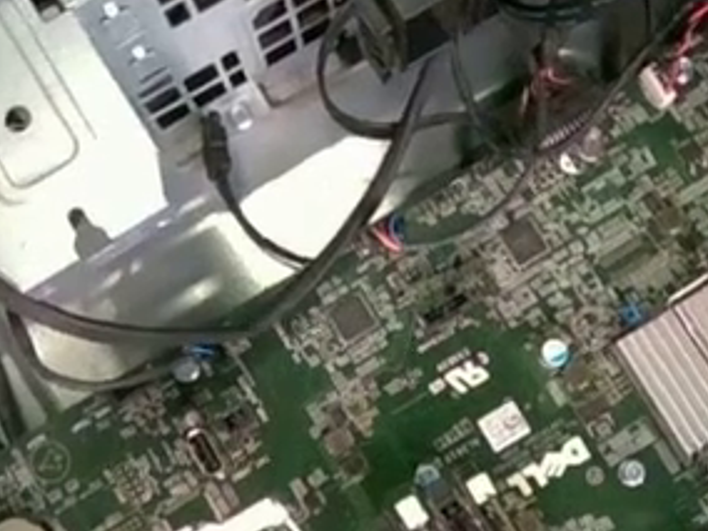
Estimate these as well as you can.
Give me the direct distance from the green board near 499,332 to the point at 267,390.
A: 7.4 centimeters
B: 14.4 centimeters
A

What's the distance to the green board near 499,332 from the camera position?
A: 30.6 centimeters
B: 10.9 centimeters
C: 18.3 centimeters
A

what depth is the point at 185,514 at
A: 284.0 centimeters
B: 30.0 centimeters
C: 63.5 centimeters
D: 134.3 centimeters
B

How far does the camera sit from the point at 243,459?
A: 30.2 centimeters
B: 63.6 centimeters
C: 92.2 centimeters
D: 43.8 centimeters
A

